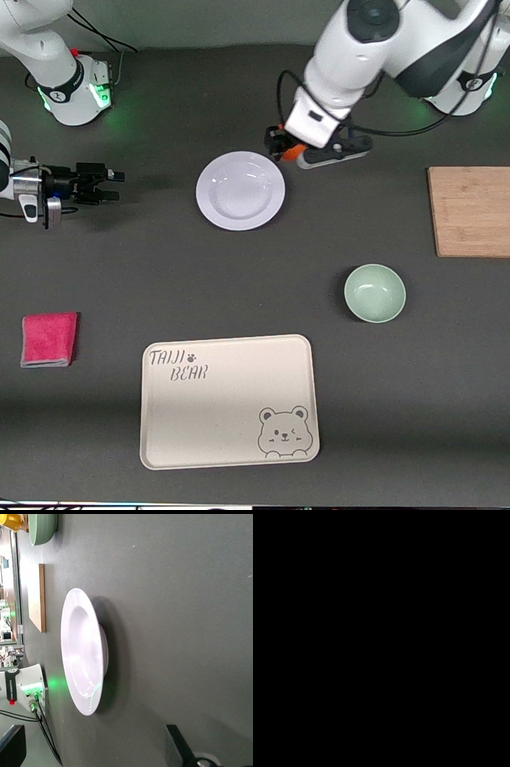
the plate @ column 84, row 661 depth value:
17.8 inches.
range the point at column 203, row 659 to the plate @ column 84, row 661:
11.2 inches.
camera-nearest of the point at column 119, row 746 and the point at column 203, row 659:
The point at column 203, row 659.
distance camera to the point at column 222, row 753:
7.7 inches.
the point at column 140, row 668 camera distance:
11.6 inches.
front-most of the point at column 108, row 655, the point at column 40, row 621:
The point at column 108, row 655.
